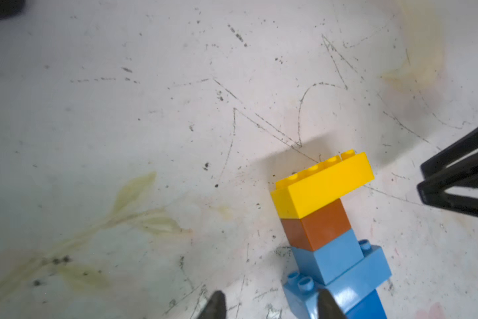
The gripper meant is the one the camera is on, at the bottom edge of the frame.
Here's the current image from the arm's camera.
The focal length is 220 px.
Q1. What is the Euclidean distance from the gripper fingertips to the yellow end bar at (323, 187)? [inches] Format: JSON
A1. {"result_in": 2.7}

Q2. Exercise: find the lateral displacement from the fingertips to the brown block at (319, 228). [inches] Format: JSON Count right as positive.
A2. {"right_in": 1.1}

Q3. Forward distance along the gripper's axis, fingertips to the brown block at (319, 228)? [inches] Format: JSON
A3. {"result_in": 1.7}

